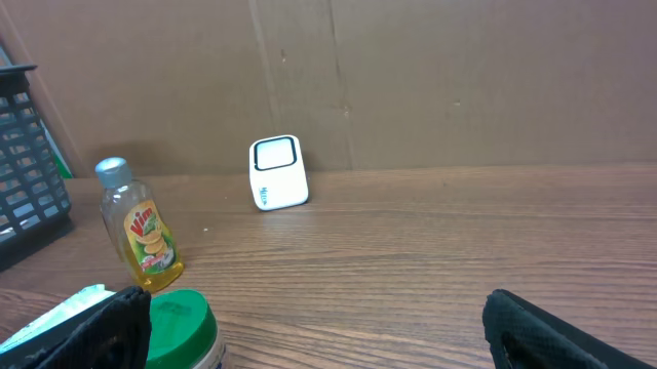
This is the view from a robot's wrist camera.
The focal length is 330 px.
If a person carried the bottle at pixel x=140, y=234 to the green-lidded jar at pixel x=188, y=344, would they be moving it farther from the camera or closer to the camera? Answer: Closer.
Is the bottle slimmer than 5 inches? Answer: Yes.
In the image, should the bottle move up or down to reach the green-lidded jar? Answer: Down.
